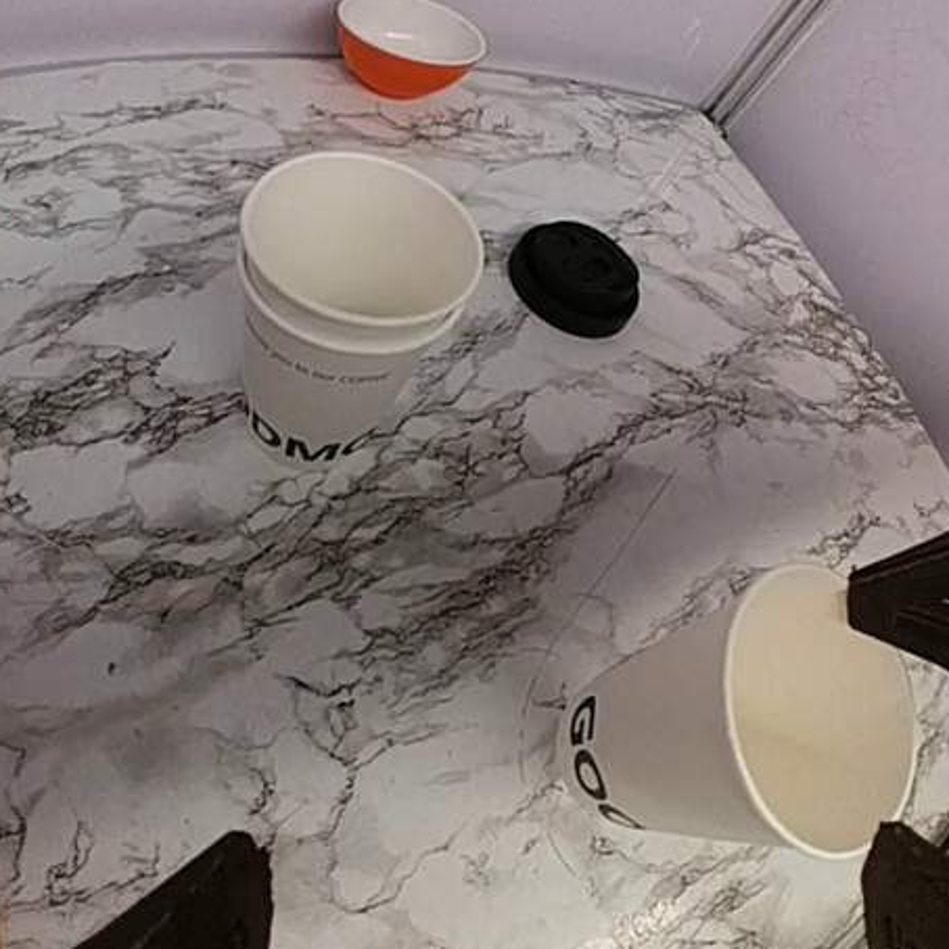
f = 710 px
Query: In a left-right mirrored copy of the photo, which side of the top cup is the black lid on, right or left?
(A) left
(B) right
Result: (A)
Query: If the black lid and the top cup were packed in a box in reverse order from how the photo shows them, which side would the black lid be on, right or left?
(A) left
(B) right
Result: (A)
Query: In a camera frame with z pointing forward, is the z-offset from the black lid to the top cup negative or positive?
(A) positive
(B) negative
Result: (B)
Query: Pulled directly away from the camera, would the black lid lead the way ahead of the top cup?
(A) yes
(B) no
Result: (A)
